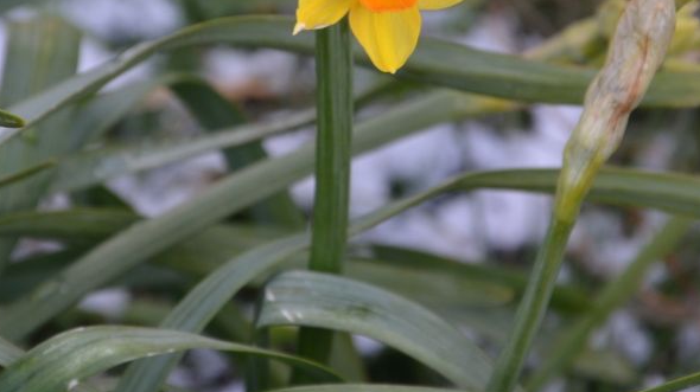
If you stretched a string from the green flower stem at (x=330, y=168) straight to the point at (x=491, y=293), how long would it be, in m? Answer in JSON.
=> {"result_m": 0.133}
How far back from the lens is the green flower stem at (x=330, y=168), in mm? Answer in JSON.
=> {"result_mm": 381}
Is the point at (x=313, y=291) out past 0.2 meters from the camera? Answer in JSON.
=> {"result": true}
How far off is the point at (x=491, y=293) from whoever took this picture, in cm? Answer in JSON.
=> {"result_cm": 49.8}
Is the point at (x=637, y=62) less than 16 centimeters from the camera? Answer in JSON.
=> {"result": false}
